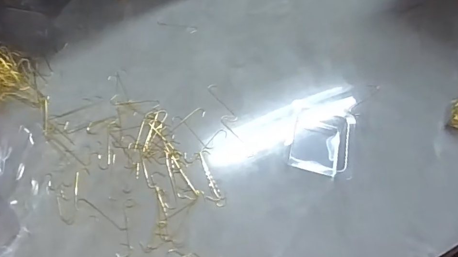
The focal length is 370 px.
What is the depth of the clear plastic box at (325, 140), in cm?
43.4
